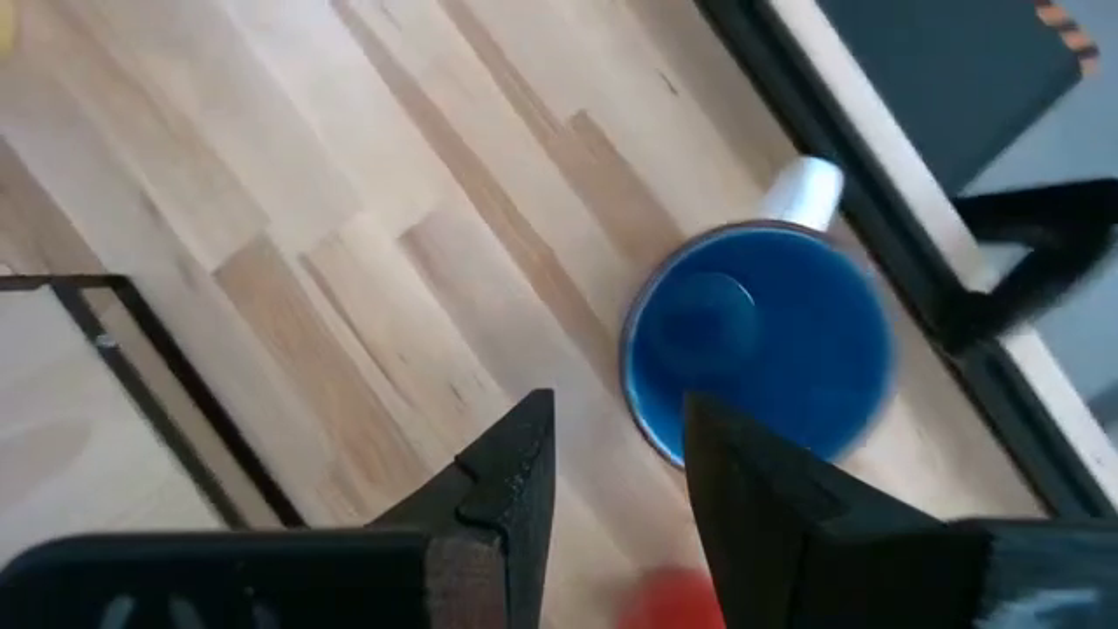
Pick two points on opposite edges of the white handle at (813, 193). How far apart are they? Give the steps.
True size ≈ 2.3 cm
Opposite edges: (776, 183), (838, 200)
Size in the image = √((838 - 776)² + (200 - 183)²) = 64 px
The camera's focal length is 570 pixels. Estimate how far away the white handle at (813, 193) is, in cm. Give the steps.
Distance = focal length · true size / size in the image = 570 · 2.3 / 64 = 20.5 cm
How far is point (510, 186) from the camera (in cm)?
27.8
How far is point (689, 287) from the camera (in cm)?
27.0
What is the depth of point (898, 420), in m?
0.279
